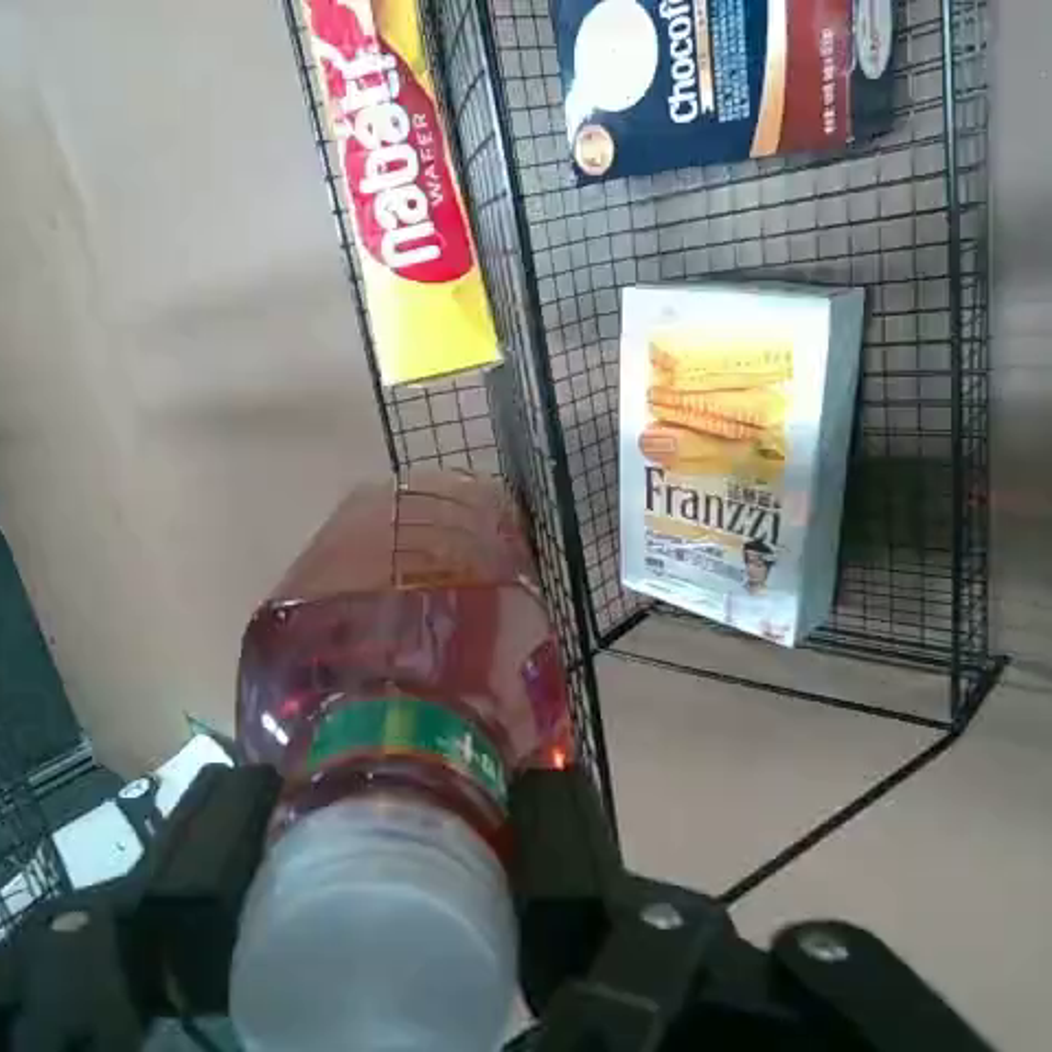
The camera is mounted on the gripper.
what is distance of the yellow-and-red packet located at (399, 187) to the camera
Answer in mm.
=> 231 mm.
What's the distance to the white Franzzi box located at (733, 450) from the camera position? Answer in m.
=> 0.375 m.
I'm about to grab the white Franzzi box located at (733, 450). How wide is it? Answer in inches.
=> 4.1 in.
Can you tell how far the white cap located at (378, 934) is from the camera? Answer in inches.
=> 3.9 in.
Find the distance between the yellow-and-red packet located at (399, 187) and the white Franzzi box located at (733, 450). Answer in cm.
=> 20.9 cm.
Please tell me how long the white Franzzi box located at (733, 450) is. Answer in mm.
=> 158 mm.
